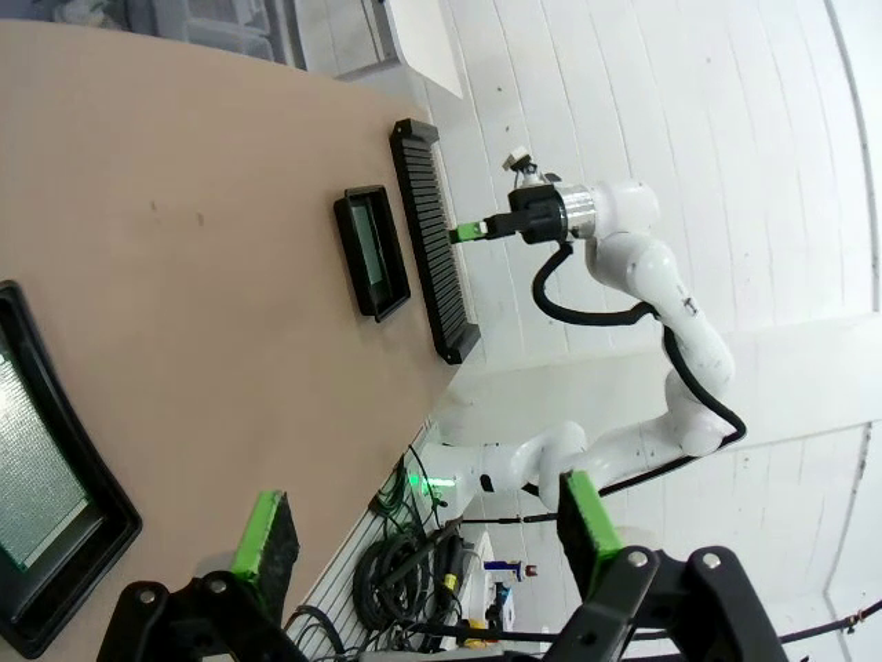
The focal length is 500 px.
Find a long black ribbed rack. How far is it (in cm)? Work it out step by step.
Position in the image: (455, 334)
Edge pixels: (409, 118), (460, 361)
Apparent size = √((460 - 409)² + (361 - 118)²) = 248 px
Physical size ≈ 47.1 cm
Depth = focal length × physical size / apparent size = 500 × 47.1 / 248 = 95.0 cm
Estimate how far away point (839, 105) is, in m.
1.444
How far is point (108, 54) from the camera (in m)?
0.304
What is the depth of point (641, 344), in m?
2.007
